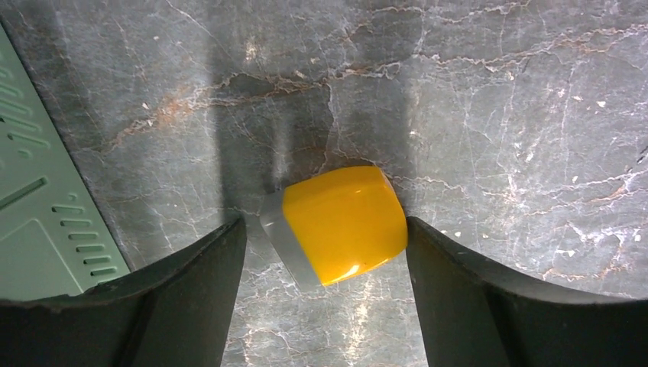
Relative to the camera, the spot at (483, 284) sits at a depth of 0.08 m.
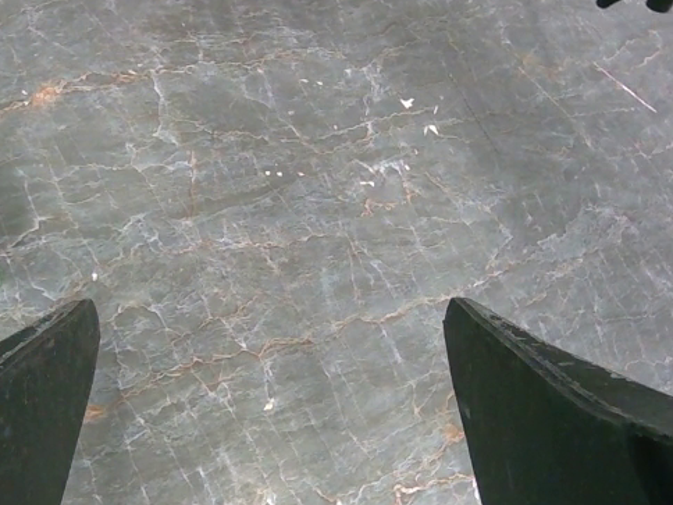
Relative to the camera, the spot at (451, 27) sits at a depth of 0.46 m.
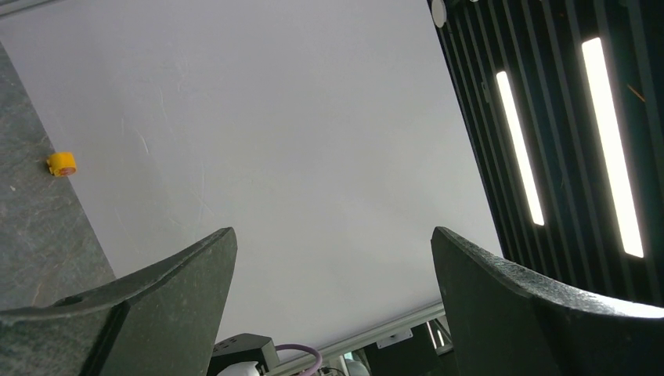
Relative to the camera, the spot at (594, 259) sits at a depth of 2.32 m.
